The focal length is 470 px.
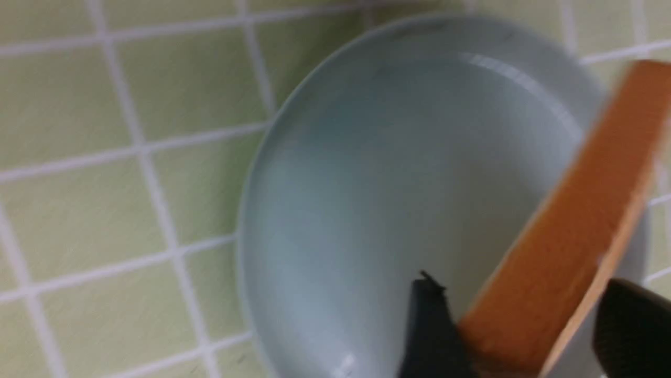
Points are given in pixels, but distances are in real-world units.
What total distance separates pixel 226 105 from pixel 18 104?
64 millimetres

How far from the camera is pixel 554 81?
0.213m

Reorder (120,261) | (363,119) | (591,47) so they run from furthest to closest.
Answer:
(591,47)
(363,119)
(120,261)

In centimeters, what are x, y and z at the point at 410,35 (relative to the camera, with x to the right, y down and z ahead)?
(2.8, -6.0, 18.0)

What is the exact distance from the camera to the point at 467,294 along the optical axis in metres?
0.206

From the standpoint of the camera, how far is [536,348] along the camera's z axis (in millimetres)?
94

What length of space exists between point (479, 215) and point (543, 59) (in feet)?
0.250

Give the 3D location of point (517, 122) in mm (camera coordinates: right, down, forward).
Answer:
(77, -31, 205)

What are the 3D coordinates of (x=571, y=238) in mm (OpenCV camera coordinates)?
(51, 10, 104)

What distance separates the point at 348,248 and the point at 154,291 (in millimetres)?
72

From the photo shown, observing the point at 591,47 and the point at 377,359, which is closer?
the point at 377,359

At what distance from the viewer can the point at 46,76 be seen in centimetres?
15.2

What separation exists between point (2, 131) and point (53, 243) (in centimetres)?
3.8

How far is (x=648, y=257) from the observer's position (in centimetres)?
24.5

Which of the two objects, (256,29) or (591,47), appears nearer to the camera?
(256,29)

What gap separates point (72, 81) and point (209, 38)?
0.047 metres

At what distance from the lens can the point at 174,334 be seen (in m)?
0.170

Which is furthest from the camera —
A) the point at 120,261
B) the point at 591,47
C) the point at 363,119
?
the point at 591,47

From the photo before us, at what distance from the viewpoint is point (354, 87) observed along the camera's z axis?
0.179 m

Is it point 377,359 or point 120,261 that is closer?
point 120,261

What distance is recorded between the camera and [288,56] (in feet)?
0.582

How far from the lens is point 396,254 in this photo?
19.3 cm

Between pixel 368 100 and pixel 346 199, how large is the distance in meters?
0.039
